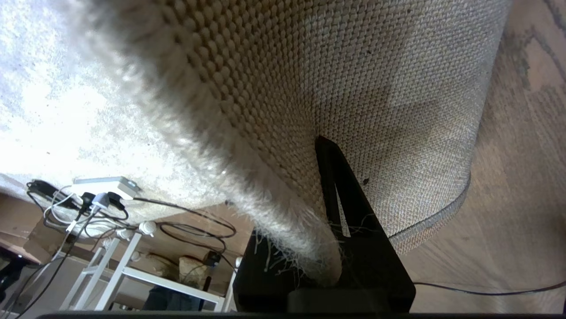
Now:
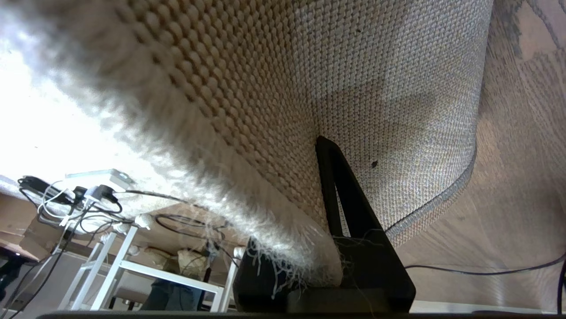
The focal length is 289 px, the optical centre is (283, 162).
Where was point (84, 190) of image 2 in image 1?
[92, 196]
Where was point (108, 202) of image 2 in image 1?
[114, 209]
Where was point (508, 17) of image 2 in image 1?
[517, 52]
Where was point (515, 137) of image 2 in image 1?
[522, 163]
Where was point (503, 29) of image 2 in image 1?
[513, 63]
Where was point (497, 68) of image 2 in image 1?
[505, 99]
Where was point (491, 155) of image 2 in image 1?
[497, 178]
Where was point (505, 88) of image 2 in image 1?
[513, 117]
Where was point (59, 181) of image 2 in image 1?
[68, 186]
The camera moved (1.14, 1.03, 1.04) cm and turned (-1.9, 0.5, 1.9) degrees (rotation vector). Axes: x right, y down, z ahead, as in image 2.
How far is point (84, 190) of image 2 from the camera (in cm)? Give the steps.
Match in image 1: (92, 196)
Lens distortion: small
Without the rotation = (92, 196) rotated by (1.9, -0.5, -1.9) degrees = (90, 193)
Disparity in x = 90 - 84 = 6 px, too small to triangulate
Depth by eye ≈ 98.9 cm
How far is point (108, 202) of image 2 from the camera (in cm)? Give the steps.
Match in image 1: (114, 209)
Lens distortion: small
Without the rotation = (114, 209) rotated by (1.9, -0.5, -1.9) degrees = (113, 205)
Disparity in x = 113 - 108 = 5 px, too small to triangulate
Depth by eye ≈ 97.8 cm
